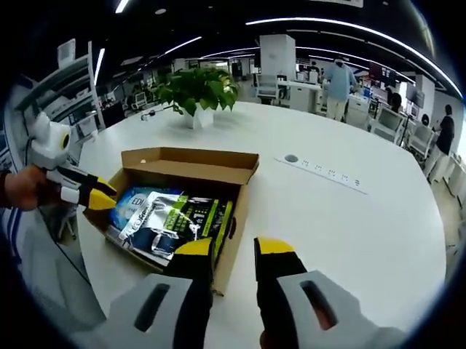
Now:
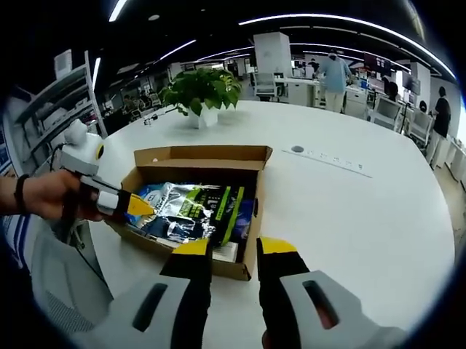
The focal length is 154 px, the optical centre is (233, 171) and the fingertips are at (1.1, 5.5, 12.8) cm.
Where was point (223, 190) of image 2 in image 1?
[210, 203]
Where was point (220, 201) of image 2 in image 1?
[207, 215]
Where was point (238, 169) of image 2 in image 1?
[221, 181]
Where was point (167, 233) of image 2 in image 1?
[152, 246]
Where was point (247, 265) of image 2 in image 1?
[217, 287]
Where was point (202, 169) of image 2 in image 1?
[185, 177]
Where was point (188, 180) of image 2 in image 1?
[175, 186]
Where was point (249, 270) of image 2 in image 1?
[220, 290]
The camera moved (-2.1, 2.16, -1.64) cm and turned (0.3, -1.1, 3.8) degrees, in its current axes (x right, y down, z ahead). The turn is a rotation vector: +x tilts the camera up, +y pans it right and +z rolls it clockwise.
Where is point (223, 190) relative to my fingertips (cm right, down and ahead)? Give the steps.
In image 1: (210, 203)
Lens distortion: small
With the camera's turn undone = (210, 203) rotated by (-0.3, 1.1, -3.8) degrees = (215, 205)
Parallax in y = 205 - 190 = 15 px
Pixels from centre = 205 - 171 = 34 px
Depth = (focal length · move down - pixels from centre · move ahead) / parallax = (154 · 2.16 - 34 · (-1.64)) / 15 = (332.64 - (-55.76)) / 15 = 388.4 / 15 = 25.9 cm
Right of the camera ≈ -1.8 cm
Down from the camera ≈ 3.1 cm
Offset = (right, down, depth) - fingertips = (-1.8, 3.1, 25.9) - (1.1, 5.5, 12.8) = (-2.9, -2.4, 13.1) cm
Between the fingers? no
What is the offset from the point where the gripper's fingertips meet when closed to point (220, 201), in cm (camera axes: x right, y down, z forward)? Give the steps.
In image 1: (207, 215)
Lens distortion: too large to triangulate
Depth ≈ 23.4 cm
Right of the camera = (x - centre x) · depth / focal length = (220 - 233) · 23.4 / 154 = -2.0 cm
Down from the camera = (y - centre y) · depth / focal length = (201 - 171) · 23.4 / 154 = 4.6 cm
Offset = (right, down, depth) - fingertips = (-2.0, 4.6, 23.4) - (1.1, 5.5, 12.8) = (-3.1, -0.9, 10.6) cm
Between the fingers? no
